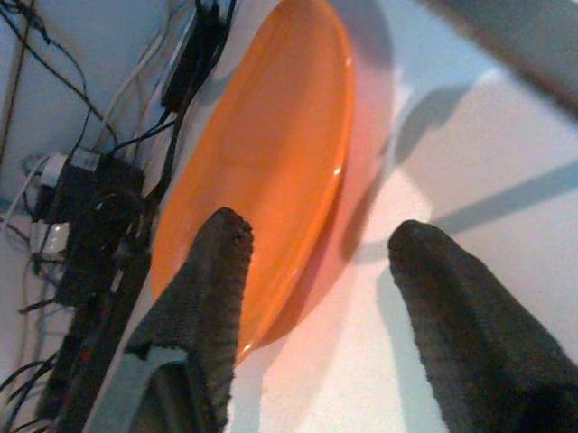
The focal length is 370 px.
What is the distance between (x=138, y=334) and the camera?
0.064 meters

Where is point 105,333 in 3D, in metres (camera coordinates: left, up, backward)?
(0.197, -0.118, -0.381)

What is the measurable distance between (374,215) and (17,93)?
559 millimetres

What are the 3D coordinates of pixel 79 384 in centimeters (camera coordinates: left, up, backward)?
(22.8, -17.6, -38.8)

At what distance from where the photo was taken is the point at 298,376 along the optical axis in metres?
0.134

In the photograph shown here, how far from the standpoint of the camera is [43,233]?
0.478m

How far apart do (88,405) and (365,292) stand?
0.417 meters

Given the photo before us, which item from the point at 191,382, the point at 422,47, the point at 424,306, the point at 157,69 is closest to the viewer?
the point at 191,382

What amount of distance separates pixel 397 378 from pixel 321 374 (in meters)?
0.036

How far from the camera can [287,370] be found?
14.0 cm

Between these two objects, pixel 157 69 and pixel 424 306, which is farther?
pixel 157 69

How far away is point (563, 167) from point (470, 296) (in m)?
0.037

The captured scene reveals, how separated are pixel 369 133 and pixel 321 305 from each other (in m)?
0.068

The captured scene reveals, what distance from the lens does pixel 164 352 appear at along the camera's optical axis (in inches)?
2.38

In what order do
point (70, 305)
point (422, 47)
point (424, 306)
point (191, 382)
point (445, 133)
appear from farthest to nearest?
point (70, 305) > point (422, 47) > point (445, 133) > point (424, 306) > point (191, 382)

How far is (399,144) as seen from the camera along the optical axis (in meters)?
0.126

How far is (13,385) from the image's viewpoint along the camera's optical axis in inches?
18.83

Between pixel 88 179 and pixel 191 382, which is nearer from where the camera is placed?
pixel 191 382

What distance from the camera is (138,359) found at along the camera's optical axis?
0.061 meters

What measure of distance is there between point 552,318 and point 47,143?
644mm

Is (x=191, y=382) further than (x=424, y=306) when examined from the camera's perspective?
No

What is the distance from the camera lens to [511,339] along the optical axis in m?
0.061

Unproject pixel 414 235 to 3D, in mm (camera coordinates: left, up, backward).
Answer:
(-32, -4, -95)
